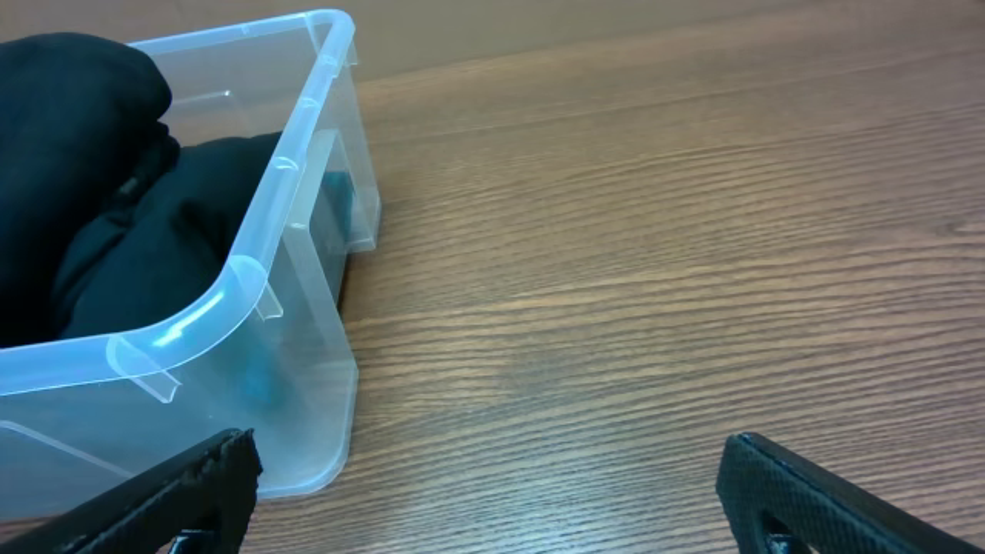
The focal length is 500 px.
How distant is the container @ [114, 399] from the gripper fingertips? About 134mm.
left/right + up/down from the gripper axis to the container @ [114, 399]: Left 119mm and down 30mm.
